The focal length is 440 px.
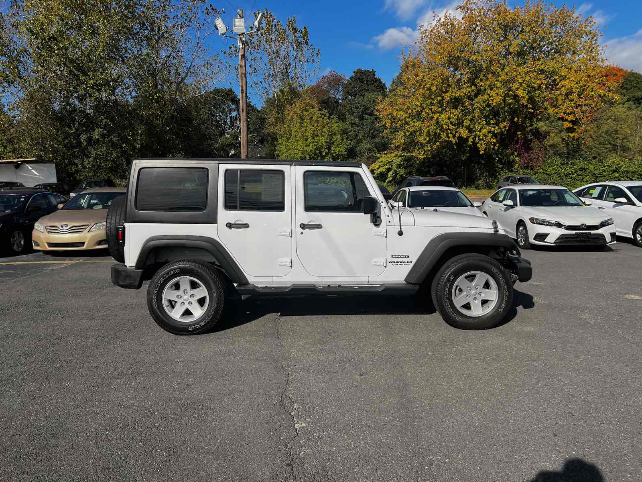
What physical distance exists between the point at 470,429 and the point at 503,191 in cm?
1041

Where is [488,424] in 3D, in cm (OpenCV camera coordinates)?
(116, 127, 307)

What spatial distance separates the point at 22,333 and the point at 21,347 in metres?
0.52

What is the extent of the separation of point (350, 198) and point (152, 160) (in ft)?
7.25

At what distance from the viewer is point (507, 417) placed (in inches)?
124

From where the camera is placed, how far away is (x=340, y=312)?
18.6ft

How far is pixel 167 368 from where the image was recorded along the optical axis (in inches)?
159

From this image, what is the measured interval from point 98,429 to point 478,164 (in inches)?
1288

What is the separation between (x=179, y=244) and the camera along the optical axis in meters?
4.76

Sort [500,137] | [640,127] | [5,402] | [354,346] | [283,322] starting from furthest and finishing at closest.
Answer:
[640,127]
[500,137]
[283,322]
[354,346]
[5,402]

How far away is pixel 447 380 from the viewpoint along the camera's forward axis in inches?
147

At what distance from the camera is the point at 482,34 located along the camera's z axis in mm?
27234

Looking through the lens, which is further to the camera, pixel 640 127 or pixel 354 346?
pixel 640 127

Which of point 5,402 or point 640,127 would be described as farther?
point 640,127

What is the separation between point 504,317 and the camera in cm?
504

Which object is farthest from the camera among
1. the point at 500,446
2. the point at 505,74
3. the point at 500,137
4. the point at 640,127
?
the point at 640,127

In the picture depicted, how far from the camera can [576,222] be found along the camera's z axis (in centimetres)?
965

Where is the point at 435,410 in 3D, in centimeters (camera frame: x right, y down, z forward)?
(84, 124, 326)

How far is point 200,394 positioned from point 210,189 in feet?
7.13

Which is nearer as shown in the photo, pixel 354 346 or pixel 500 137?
pixel 354 346

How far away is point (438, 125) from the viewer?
27234 millimetres

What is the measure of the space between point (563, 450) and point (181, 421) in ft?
8.28

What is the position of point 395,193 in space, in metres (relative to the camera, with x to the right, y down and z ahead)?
(2.24, -1.43, 13.45)
